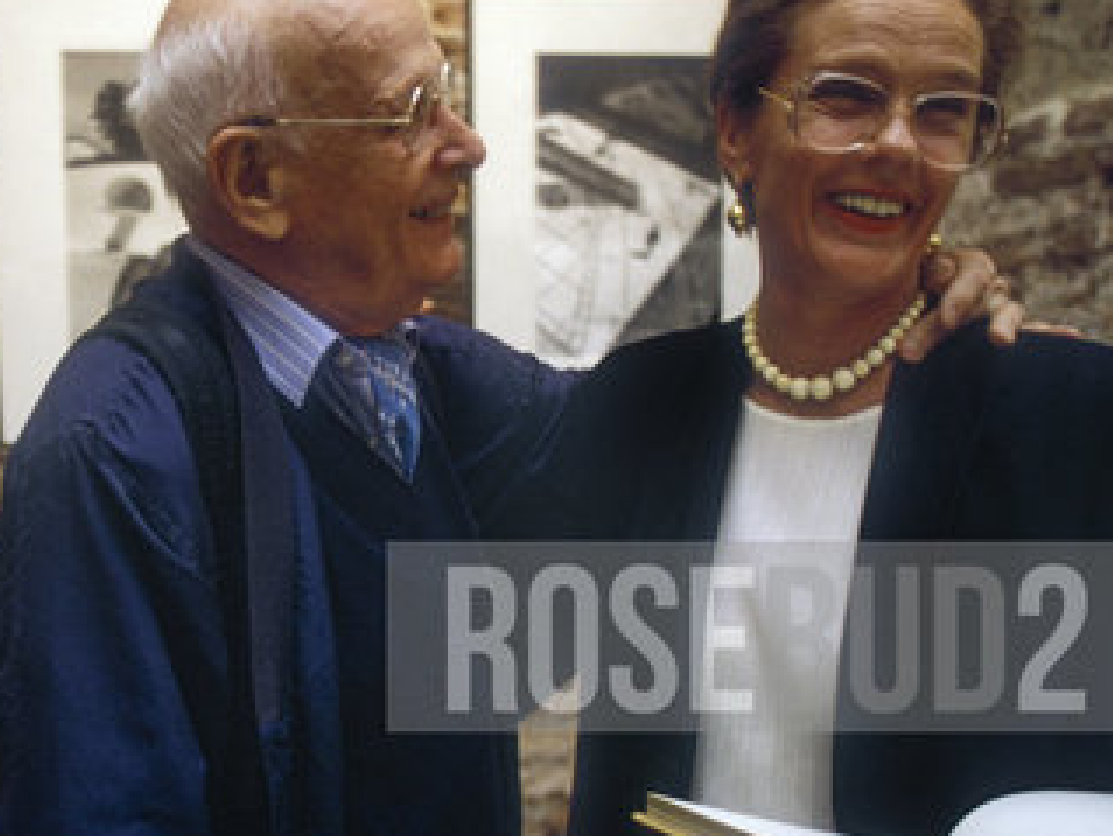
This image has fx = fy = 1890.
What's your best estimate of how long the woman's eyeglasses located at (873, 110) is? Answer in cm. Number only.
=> 14.3
